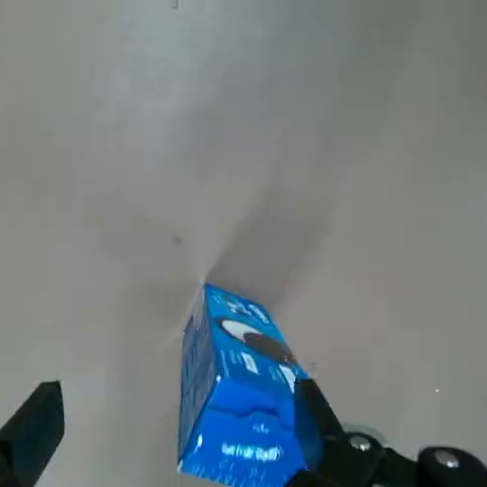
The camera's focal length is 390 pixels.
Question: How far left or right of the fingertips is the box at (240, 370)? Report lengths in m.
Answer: right by 0.028

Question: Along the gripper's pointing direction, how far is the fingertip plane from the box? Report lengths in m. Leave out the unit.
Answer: 0.043

